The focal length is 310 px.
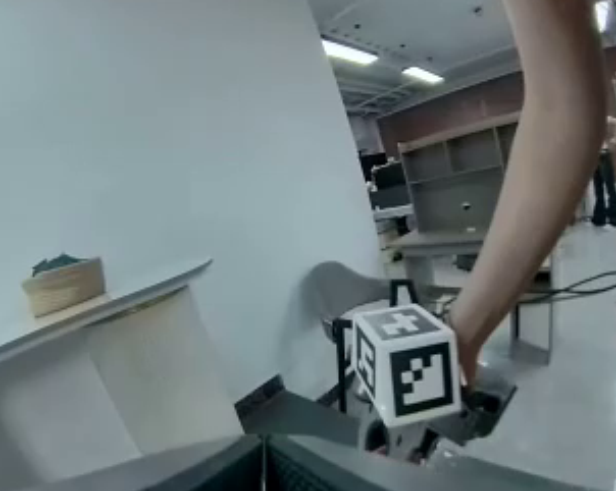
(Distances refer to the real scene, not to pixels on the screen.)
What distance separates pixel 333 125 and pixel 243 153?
2.353 feet

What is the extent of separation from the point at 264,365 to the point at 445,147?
5.412 ft

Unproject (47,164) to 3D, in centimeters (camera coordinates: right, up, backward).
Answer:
(-84.7, 29.9, -80.1)

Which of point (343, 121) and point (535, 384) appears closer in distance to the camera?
point (535, 384)

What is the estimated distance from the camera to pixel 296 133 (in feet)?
5.242

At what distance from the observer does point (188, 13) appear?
3.985 ft

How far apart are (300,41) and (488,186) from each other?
55.02 inches

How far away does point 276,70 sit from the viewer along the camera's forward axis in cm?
154.6

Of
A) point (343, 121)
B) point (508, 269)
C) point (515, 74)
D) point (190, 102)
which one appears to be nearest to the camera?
point (508, 269)

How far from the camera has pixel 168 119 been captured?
111.6 cm

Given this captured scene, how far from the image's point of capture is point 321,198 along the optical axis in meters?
1.678

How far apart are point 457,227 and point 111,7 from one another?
2231 mm

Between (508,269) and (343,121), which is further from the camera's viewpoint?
(343,121)

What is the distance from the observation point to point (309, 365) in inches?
60.05

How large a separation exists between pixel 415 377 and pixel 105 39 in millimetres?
1459

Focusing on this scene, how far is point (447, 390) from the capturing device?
0.721 ft

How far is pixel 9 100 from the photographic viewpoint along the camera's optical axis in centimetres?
71.0

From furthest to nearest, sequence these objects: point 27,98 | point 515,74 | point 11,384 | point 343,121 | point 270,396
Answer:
point 515,74 > point 343,121 > point 270,396 > point 27,98 > point 11,384

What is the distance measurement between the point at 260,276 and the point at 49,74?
1.170 metres

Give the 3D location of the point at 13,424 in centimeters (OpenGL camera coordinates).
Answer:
(-92.4, -56.1, -60.7)

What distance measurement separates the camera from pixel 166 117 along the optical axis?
3.644ft

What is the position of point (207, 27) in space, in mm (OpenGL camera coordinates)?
(-441, 1058, -1277)
